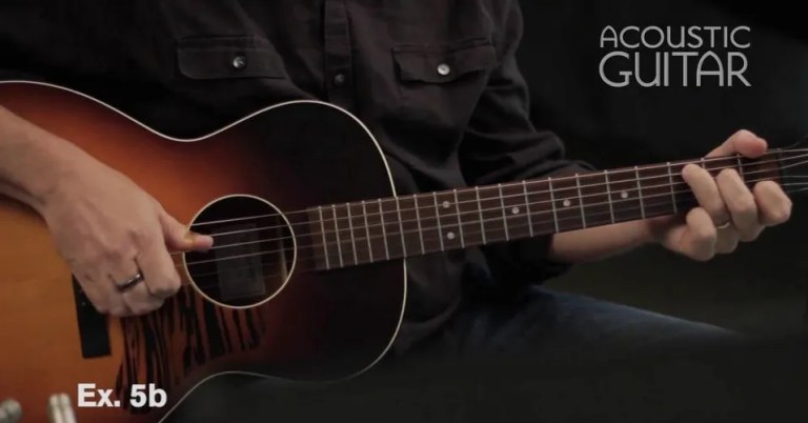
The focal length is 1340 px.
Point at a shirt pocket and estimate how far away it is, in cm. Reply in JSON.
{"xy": [228, 58], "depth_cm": 123.3}
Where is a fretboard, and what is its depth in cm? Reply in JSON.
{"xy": [509, 209], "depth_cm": 124.9}
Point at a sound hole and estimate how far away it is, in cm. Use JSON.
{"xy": [242, 252], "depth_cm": 121.4}
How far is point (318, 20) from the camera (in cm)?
126.3
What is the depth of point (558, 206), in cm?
125.5
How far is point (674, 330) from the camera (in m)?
1.347
